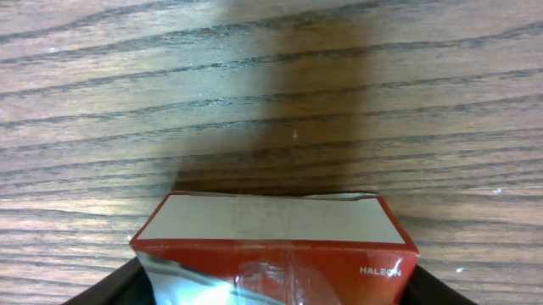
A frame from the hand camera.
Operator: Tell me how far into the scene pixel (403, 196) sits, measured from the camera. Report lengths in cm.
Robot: ~9.2 cm
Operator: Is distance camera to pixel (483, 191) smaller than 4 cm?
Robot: No
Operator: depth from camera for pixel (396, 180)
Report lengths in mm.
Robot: ~89 mm
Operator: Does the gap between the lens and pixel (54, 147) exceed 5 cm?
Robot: Yes
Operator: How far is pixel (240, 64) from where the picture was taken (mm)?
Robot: ~78 mm
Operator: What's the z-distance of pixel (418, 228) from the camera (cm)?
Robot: ~9.6 cm
